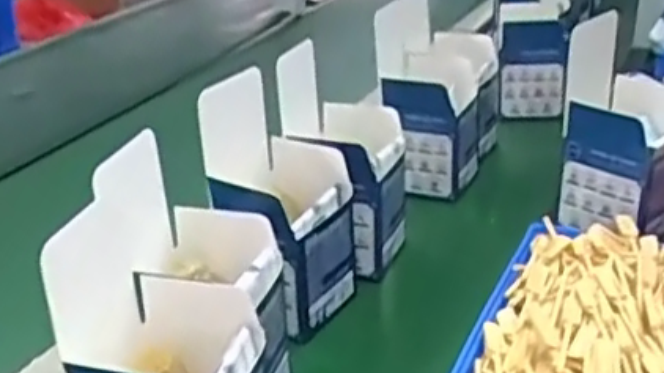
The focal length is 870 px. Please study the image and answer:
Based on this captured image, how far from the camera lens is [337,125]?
77.4 cm

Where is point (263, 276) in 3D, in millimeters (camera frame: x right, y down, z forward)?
(-44, 58, 564)

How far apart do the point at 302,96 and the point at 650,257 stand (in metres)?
0.31

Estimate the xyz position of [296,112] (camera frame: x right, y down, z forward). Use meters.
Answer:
(-0.031, -0.065, 0.770)

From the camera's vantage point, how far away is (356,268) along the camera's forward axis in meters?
0.72

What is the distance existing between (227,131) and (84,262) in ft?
0.65

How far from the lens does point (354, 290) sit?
711mm

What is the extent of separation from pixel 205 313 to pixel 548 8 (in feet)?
2.63

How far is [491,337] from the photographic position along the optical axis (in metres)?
0.58

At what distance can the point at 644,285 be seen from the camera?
0.60 m

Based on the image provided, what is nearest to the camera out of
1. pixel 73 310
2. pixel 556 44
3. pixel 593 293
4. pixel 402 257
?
pixel 73 310

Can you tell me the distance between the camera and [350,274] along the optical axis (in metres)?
0.70

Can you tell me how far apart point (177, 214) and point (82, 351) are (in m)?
0.16

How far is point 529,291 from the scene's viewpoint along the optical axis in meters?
0.62

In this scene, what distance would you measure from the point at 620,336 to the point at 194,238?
0.28 m

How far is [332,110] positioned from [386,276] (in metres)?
0.15

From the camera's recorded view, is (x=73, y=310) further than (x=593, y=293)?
No

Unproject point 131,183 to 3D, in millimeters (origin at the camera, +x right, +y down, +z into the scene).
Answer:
(-123, -2, 538)

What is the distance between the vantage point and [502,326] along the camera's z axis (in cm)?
58.7

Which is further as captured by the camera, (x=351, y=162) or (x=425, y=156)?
(x=425, y=156)

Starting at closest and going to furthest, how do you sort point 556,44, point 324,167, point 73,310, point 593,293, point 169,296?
point 73,310, point 169,296, point 593,293, point 324,167, point 556,44

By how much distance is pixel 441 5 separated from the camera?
64.71 inches
